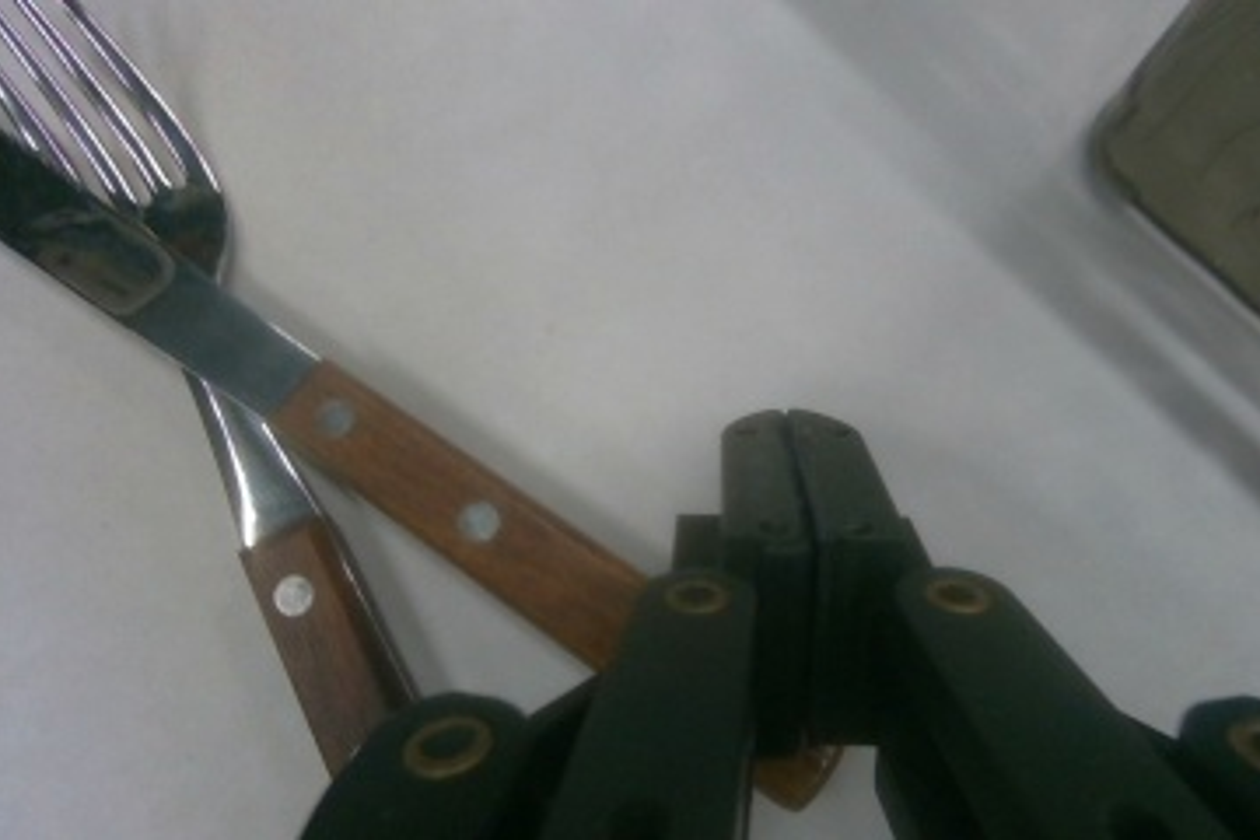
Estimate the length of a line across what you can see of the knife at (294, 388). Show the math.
Real size ≈ 1.2 cm
Endpoints: (271, 422), (317, 356)
Size in pixels = √((317 − 271)² + (422 − 356)²) = 80 px
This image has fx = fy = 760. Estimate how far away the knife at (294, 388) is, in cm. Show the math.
Distance from the camera = focal length × real size ÷ size in pixels = 760 × 1.2 ÷ 80 = 11.4 cm
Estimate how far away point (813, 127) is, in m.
0.134
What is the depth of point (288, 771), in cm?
11.7
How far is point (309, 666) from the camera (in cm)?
11.2
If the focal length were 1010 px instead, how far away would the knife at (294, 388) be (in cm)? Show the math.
Distance from the camera = focal length × real size ÷ size in pixels = 1010 × 1.2 ÷ 80 = 15.2 cm
